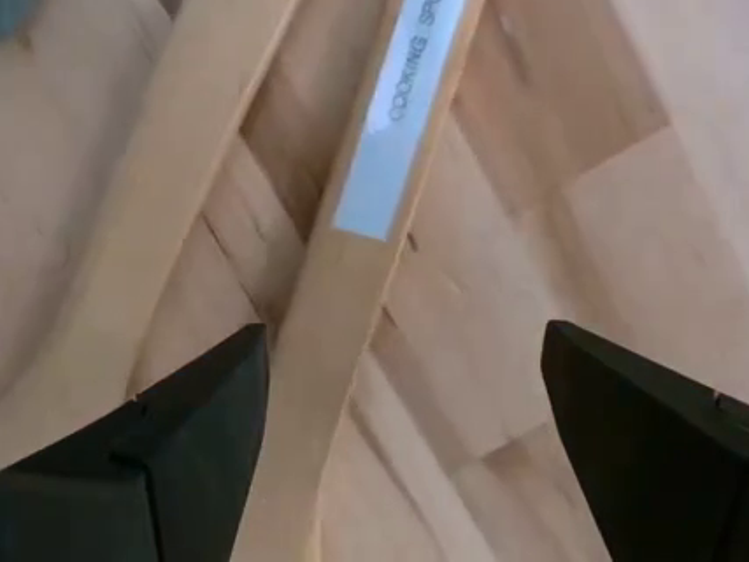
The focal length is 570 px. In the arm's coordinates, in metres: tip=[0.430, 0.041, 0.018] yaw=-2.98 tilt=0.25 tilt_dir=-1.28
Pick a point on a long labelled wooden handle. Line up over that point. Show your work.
Long labelled wooden handle: at (378, 194)
Where the gripper would land: (411, 308)
Gap right in the image ~ -0.008 m
Gap up in the image ~ 0.028 m
Image right, in the arm's axes = (cos(yaw), sin(yaw)) = (cos(-2.98), sin(-2.98)) = (-0.987, -0.161)
Image up, in the arm's axes = (-sin(yaw), cos(yaw)) = (0.161, -0.987)
Move = gap right * image right + gap up * image up = -0.008 * (-0.987, -0.161) + 0.028 * (0.161, -0.987) = (0.012, -0.026) m
Target = tip + move = (0.430, 0.041) + (0.012, -0.026) = (0.442, 0.015) m
Length of the move = sqrt(0.012**2 + (-0.026)**2) = 0.029 m
Lined up before the move (within 0.02 m)? 0.029 >= 0.02, so no
